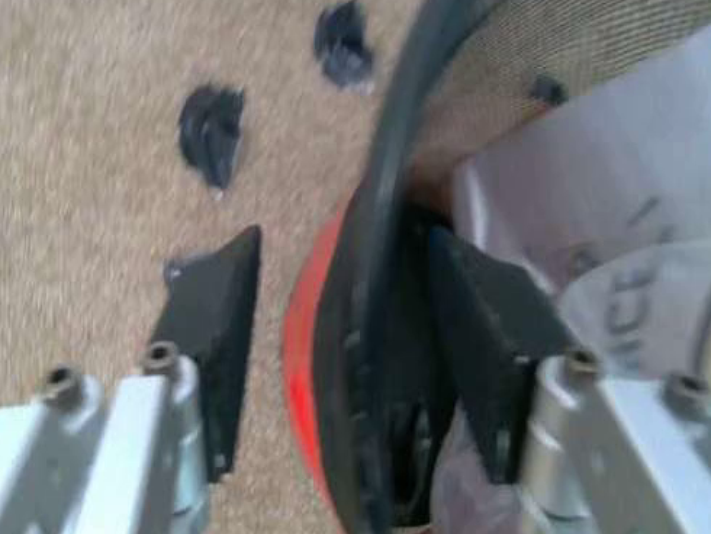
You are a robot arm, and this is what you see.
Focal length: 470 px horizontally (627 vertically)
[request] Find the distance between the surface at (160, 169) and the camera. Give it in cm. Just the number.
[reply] 34
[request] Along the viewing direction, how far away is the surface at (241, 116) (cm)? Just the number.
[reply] 36
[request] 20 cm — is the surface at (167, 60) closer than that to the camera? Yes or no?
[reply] no
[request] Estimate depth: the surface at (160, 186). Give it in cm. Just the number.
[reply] 34
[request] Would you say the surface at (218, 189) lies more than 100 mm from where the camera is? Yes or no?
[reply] yes
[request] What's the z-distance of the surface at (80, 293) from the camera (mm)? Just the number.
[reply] 312
